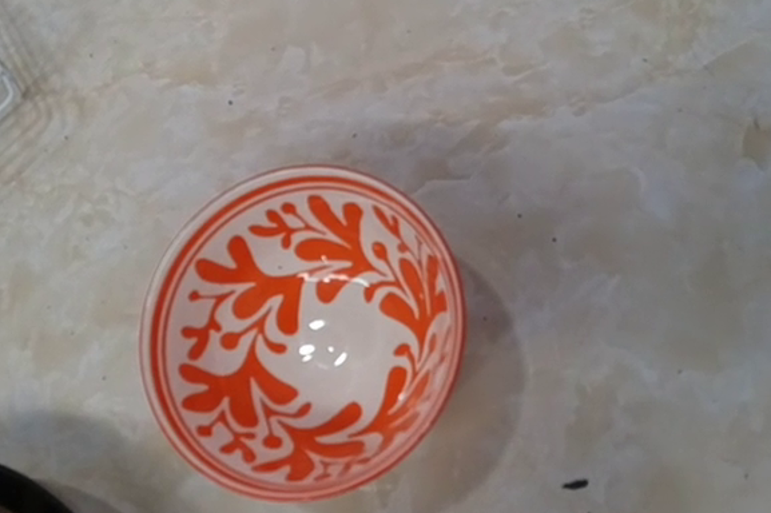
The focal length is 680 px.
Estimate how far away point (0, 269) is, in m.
0.34
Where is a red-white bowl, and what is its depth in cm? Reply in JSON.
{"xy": [305, 330], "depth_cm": 26.8}
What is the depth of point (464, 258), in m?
0.28
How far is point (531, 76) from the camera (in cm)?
29.7
